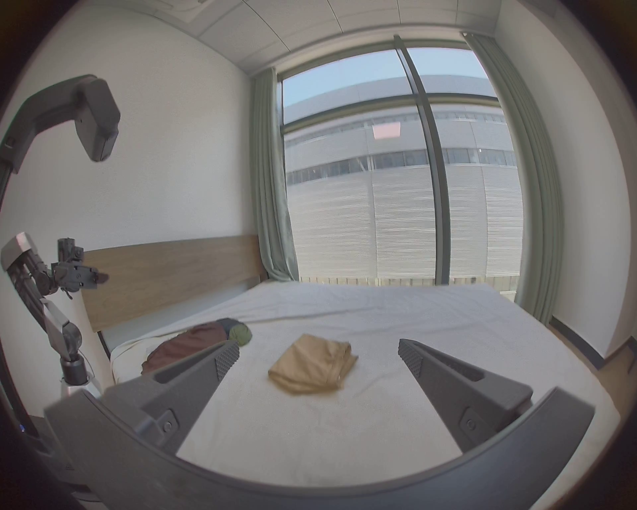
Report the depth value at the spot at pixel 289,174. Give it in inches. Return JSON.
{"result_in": 65.3}
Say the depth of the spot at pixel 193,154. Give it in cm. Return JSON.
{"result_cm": 103.2}
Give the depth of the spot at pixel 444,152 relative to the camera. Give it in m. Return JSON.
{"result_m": 1.082}
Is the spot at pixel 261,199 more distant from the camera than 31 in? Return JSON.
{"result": true}
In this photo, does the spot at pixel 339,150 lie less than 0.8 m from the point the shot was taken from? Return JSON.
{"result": false}
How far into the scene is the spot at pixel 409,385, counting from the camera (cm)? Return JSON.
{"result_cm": 37.7}
